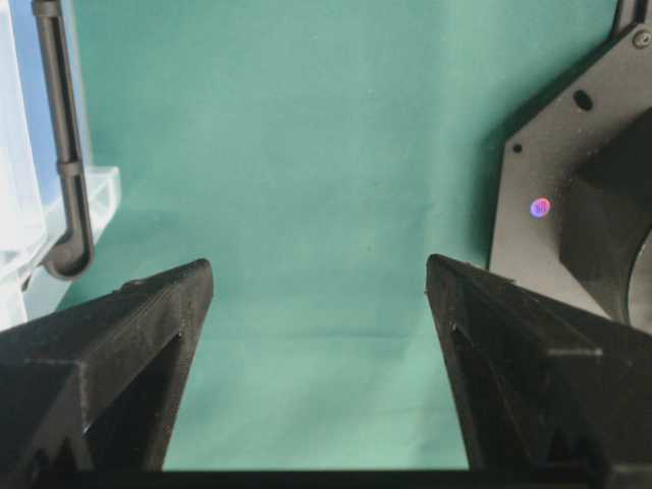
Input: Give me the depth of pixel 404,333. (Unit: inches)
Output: 16.4
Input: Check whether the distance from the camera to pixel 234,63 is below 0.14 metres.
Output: No
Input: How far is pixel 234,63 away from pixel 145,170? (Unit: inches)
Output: 3.1
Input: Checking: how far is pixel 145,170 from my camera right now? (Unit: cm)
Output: 36.6
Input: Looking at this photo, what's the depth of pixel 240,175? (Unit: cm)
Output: 37.0
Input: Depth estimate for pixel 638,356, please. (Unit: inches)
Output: 3.6
